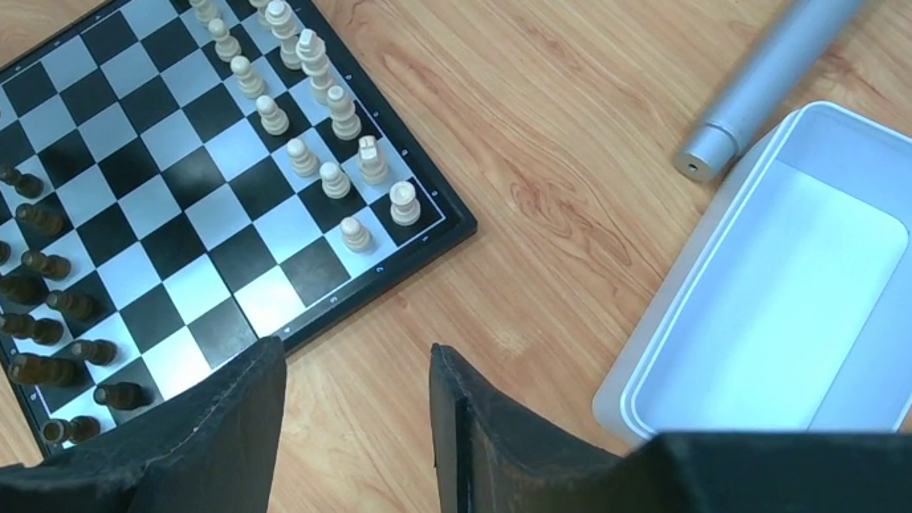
### What's the distance between the gripper's fingertips and the board at 212,261 (millimeters)? No need to be exact.
About 214 millimetres

### Which direction and how far sideways to align the fingertips with the dark pawn at 17,326 (millimeters)? No need to be exact.
Left 191 millimetres

### Distance the end effector must still advance to draw even with the dark pawn at 17,326 (millimeters)? No need to be exact.
About 98 millimetres

### hmm, the white tray at 790,330... left of my hand or right?
Right

### What's the approach distance from the fingertips to the white tray at 790,330 (millimeters)? No need to be exact.
About 98 millimetres

